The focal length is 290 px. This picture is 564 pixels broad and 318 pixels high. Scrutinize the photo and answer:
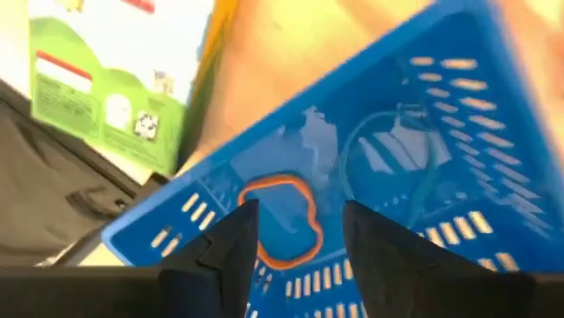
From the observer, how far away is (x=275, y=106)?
0.141 metres

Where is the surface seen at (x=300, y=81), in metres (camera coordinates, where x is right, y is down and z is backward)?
(0.010, -0.037, -0.133)

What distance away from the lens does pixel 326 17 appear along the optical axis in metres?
0.119

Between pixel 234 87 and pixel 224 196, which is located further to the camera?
pixel 224 196

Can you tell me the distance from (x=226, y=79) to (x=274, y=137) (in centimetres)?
3.7

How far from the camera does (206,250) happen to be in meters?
0.066

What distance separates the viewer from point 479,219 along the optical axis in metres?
0.136

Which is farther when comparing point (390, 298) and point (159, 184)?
point (159, 184)

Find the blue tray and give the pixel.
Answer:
[458,106]

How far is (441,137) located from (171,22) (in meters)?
0.124

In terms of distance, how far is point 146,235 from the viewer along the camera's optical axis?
0.134 metres

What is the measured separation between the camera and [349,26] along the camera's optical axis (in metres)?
0.119

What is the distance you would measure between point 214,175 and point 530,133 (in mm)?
137

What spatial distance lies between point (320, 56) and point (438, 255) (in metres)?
0.094

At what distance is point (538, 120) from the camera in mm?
69

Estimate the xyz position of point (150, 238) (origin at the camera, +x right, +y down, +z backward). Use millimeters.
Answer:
(-62, 37, -135)

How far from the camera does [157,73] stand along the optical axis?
0.115m

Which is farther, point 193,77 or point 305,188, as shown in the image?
point 305,188
